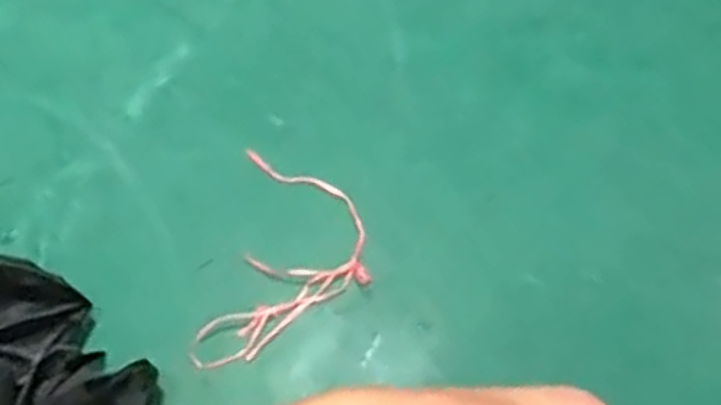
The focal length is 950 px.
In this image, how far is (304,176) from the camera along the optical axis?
1137mm

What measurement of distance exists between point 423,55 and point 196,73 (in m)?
0.29

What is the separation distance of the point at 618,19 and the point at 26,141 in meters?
0.78

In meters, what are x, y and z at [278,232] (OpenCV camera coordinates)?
(-0.094, 0.035, 1.085)

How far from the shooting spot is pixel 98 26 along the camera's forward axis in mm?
1262

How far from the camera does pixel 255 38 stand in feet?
4.09

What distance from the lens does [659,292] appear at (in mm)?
1042

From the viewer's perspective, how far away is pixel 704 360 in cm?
100.7

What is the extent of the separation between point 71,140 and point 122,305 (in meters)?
0.24

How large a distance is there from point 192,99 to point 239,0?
17.4 centimetres

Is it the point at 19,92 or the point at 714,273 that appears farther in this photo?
the point at 19,92

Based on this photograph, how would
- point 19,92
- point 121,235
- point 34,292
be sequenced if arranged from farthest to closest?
1. point 19,92
2. point 121,235
3. point 34,292

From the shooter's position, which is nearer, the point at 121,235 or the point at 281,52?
the point at 121,235

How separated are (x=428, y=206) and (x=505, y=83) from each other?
212mm

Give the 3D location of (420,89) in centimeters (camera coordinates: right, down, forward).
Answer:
(7.6, -14.3, 119.2)

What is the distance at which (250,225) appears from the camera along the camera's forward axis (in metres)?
1.09

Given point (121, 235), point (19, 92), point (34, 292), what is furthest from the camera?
point (19, 92)

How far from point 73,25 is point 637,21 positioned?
753 mm

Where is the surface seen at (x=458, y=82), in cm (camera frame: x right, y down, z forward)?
(12.5, -15.4, 120.5)

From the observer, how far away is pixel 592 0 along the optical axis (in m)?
1.28

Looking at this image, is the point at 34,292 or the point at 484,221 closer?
the point at 34,292

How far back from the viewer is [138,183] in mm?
1129

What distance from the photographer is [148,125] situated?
1.18 metres
